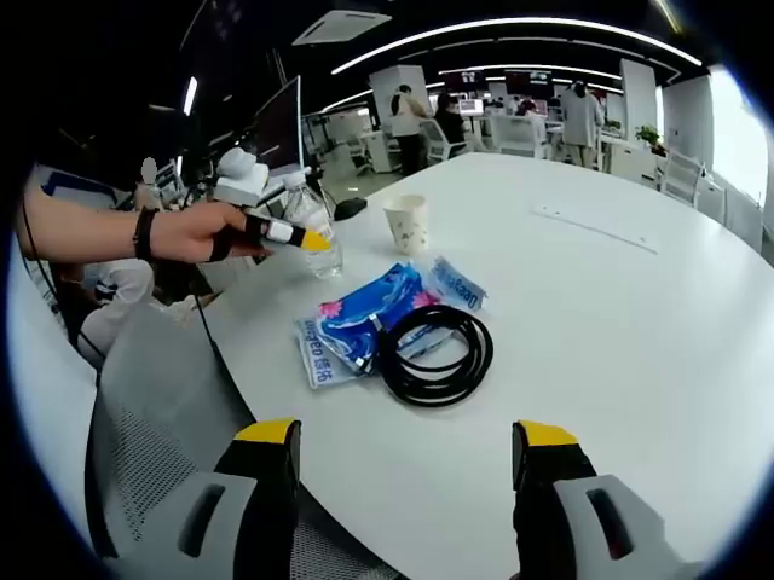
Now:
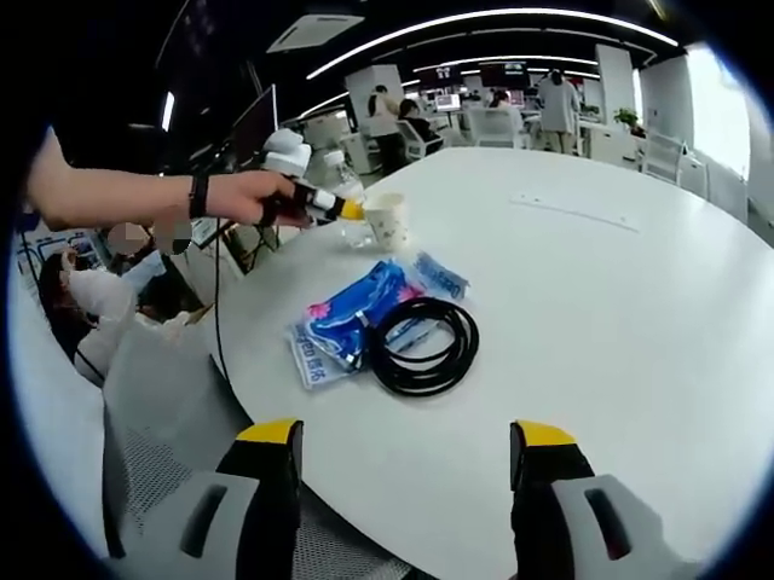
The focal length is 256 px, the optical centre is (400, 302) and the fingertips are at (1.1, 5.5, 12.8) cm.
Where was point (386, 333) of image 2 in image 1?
[398, 338]
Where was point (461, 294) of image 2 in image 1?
[478, 304]
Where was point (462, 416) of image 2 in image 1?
[471, 428]
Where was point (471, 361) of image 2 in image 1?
[483, 375]
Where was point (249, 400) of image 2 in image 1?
[252, 394]
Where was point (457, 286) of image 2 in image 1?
[475, 296]
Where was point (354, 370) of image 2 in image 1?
[363, 374]
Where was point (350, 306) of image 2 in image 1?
[363, 307]
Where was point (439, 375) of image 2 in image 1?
[450, 386]
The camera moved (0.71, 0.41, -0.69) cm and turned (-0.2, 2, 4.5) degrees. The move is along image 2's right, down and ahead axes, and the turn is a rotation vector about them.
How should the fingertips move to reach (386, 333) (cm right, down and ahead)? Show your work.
Same point in image 1: (398, 338)
Lens distortion: small
Corrected for the turn = (398, 338) rotated by (0.2, -2, -4.5) degrees = (392, 338)
Shift in x = 392 - 386 = 6 px, too small to triangulate
Depth ~ 26.3 cm
Right of the camera = (x - centre x) * depth / focal length = (386 - 400) * 26.3 / 256 = -1.4 cm
Down from the camera = (y - centre y) * depth / focal length = (333 - 302) * 26.3 / 256 = 3.2 cm
Offset = (right, down, depth) - fingertips = (-1.4, 3.2, 26.3) - (1.1, 5.5, 12.8) = (-2.5, -2.3, 13.5) cm
Between the fingers? no
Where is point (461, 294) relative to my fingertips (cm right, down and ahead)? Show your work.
Same point in image 1: (478, 304)
Lens distortion: small
Corrected for the turn = (478, 304) rotated by (0.2, -2, -4.5) degrees = (468, 297)
Shift in x = 468 - 461 = 7 px, too small to triangulate
Depth ~ 28.0 cm
Right of the camera = (x - centre x) * depth / focal length = (461 - 400) * 28.0 / 256 = 6.7 cm
Down from the camera = (y - centre y) * depth / focal length = (294 - 302) * 28.0 / 256 = -0.9 cm
Offset = (right, down, depth) - fingertips = (6.7, -0.9, 28.0) - (1.1, 5.5, 12.8) = (5.6, -6.4, 15.2) cm
Between the fingers? no
